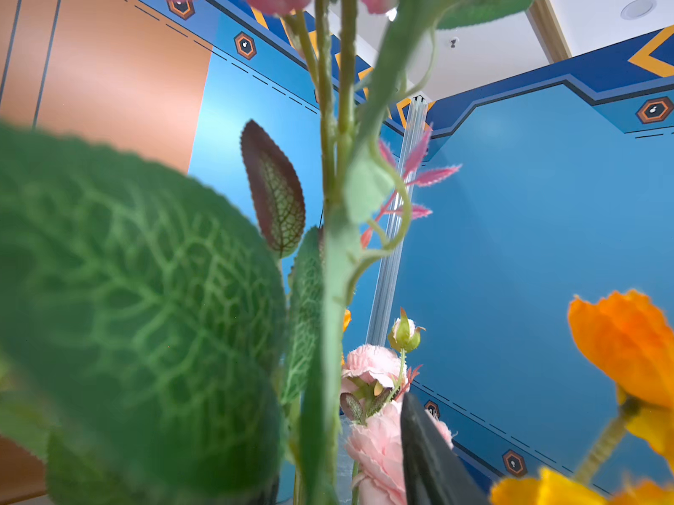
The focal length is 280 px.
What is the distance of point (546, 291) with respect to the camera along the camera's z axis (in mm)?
579

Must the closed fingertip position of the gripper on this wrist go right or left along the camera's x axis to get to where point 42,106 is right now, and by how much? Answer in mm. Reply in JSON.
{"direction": "left", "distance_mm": 431}

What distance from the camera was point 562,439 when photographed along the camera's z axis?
1.741ft

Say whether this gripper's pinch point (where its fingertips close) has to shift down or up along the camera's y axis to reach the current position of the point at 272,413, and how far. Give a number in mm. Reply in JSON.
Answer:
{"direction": "up", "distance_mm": 18}

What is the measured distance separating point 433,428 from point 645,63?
79.4 centimetres

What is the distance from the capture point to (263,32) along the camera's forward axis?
1.945 ft

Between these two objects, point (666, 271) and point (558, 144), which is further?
point (558, 144)

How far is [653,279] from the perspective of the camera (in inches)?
18.35

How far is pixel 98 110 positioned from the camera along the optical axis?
0.45 metres

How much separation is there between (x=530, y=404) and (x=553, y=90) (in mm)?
639

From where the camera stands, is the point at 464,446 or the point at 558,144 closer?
the point at 558,144

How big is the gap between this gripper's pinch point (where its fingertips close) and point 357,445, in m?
0.10

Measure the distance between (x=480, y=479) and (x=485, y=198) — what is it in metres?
0.61

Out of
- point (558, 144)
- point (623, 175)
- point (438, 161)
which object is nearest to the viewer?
point (623, 175)

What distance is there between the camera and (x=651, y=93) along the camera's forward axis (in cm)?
49.8

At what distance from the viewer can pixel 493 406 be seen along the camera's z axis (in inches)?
24.71

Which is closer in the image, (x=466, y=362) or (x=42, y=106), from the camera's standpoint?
(x=42, y=106)

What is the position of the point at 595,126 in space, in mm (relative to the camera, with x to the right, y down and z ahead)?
(521, -239, 554)

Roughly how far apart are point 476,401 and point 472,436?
75 mm

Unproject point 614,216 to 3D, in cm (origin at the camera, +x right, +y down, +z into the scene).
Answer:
(51.7, -6.2, 51.4)

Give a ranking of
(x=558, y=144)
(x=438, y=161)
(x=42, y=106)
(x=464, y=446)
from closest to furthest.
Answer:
1. (x=42, y=106)
2. (x=558, y=144)
3. (x=464, y=446)
4. (x=438, y=161)

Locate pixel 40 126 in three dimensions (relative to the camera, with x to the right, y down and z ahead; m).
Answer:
(-0.432, -0.173, 0.417)

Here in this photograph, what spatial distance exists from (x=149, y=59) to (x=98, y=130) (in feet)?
0.47

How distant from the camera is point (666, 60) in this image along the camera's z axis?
489mm

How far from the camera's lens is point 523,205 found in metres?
0.64

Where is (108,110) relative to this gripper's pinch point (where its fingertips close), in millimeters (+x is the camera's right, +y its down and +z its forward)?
(-370, -265, 367)

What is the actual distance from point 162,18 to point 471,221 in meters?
0.76
